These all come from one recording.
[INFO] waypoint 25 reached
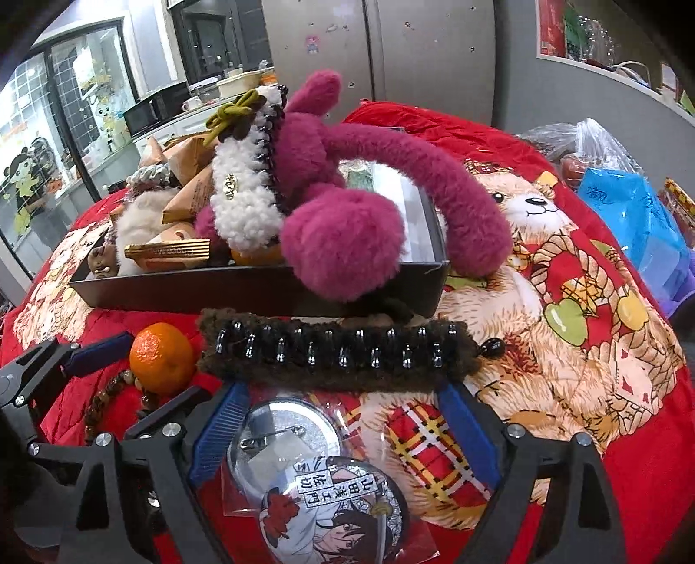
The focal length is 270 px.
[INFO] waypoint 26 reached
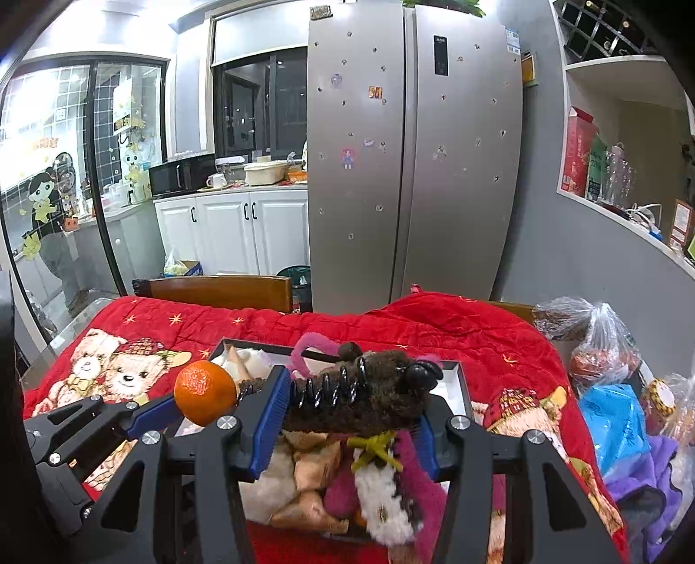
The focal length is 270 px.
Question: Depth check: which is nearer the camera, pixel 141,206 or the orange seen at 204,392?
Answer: the orange seen at 204,392

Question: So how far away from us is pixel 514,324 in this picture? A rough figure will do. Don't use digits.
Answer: three hundred ninety-one millimetres

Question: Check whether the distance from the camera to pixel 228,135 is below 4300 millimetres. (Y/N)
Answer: Y

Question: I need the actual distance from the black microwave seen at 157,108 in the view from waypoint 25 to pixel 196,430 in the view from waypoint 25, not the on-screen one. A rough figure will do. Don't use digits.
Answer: two thousand seventy-five millimetres

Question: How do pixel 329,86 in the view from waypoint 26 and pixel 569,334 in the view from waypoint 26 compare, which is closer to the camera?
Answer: pixel 569,334 in the view from waypoint 26

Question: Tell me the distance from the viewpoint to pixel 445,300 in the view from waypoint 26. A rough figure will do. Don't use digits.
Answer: four hundred fourteen millimetres

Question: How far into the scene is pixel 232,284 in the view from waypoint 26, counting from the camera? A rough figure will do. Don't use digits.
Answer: five hundred forty-eight millimetres

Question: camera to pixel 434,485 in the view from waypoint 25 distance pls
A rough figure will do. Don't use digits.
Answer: eighty-three millimetres

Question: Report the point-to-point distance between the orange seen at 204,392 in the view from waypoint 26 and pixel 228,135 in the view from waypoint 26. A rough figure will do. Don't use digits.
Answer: two thousand two hundred seventy-one millimetres

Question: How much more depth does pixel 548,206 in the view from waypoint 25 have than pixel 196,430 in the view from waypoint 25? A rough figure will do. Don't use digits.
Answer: eighty-five millimetres

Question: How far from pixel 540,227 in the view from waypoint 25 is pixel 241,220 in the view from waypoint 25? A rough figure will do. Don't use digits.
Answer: one hundred ninety millimetres

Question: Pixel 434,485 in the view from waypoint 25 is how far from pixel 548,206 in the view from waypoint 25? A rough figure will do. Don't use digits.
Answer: two hundred six millimetres

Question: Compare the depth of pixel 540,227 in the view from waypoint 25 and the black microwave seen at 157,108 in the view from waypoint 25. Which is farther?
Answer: the black microwave seen at 157,108 in the view from waypoint 25

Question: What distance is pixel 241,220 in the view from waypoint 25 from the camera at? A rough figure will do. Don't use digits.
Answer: one hundred millimetres

